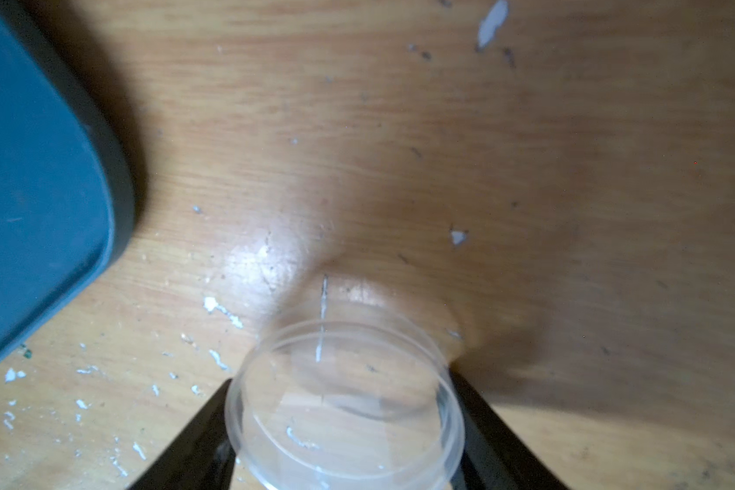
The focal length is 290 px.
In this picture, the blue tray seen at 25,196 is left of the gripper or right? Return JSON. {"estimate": "left"}
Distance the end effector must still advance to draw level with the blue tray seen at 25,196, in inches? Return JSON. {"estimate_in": 1.3}
